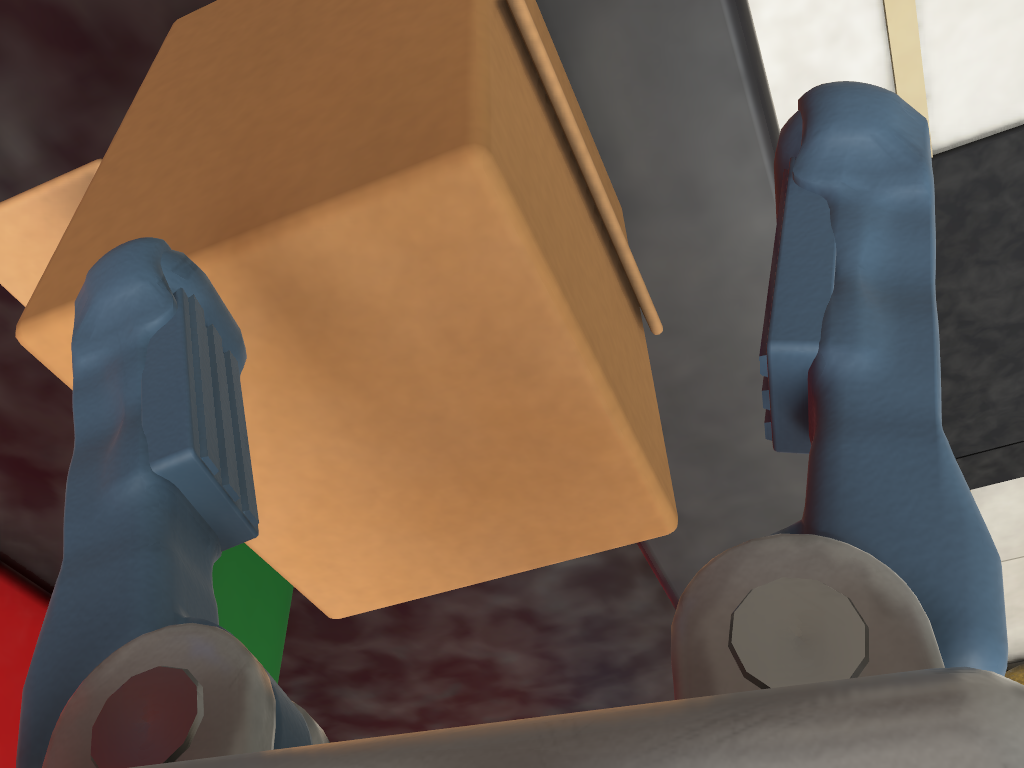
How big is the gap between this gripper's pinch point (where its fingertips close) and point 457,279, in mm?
62

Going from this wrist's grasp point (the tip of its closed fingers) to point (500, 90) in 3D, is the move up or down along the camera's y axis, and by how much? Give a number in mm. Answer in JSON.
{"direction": "up", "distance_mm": 41}

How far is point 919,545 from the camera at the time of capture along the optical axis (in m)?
0.069

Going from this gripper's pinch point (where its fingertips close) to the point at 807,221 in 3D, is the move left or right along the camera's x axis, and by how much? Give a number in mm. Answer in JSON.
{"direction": "right", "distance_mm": 34}

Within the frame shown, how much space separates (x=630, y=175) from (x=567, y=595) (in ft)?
1.318

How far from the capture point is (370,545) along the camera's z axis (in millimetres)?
248

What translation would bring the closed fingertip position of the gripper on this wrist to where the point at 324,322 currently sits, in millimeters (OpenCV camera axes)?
(-35, 7, 69)

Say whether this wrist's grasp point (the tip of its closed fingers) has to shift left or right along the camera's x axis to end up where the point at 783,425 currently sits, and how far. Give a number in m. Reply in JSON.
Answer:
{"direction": "right", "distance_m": 0.030}

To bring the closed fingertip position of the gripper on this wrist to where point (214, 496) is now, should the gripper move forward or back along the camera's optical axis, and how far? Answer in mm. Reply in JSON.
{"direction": "back", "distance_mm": 22}

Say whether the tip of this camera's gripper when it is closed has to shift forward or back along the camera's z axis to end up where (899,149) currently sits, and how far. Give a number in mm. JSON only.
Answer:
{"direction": "back", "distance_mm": 25}

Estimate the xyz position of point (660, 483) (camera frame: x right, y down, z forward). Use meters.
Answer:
(0.038, 0.026, 0.238)

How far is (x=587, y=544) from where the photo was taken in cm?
25.0

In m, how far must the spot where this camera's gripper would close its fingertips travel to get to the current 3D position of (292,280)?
0.073

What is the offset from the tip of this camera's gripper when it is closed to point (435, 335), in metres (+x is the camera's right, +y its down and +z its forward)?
(-0.013, 0.010, 0.072)

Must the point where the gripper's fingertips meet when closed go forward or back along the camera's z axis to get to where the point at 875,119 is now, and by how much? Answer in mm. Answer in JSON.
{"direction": "back", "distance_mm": 23}

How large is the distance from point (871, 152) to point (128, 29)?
359mm

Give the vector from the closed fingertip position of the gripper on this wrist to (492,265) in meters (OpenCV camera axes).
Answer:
(0.000, -0.003, 0.059)

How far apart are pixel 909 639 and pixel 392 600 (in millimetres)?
220

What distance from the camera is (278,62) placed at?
23.1cm

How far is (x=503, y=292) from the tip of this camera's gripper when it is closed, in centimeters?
6.5
